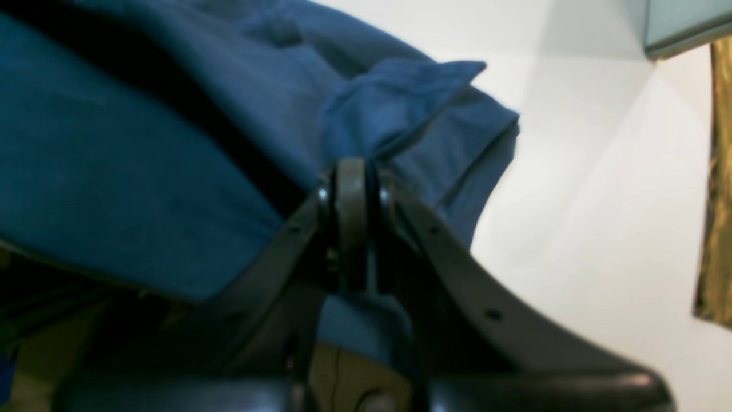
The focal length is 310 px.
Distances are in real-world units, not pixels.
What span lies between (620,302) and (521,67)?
237mm

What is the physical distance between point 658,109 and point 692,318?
0.740 ft

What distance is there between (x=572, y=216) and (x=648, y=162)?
12.6 centimetres

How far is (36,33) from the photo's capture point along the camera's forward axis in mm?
162

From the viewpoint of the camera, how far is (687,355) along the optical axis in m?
0.319

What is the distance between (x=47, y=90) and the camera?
0.163 meters

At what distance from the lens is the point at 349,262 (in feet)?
0.329

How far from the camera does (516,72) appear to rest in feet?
0.902

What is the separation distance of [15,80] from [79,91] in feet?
0.093

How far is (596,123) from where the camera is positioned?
0.990 ft

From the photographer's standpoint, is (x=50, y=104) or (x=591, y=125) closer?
(x=50, y=104)

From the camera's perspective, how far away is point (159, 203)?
178 mm

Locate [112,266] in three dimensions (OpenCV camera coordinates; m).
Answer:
(-0.137, 0.032, 0.167)

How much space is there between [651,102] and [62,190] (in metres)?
0.506

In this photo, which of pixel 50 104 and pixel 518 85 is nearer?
pixel 50 104

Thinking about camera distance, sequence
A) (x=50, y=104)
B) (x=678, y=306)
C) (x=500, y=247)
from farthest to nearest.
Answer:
(x=678, y=306)
(x=500, y=247)
(x=50, y=104)

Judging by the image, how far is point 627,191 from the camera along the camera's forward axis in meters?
0.308

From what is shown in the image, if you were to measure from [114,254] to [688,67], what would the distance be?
0.579m

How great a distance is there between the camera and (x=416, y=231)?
82mm

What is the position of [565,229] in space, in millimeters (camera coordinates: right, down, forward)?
(176, 21, 278)

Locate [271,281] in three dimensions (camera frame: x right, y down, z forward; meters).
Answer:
(-0.020, 0.016, 0.066)

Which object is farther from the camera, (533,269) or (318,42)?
(533,269)

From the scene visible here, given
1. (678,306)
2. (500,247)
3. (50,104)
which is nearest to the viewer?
(50,104)
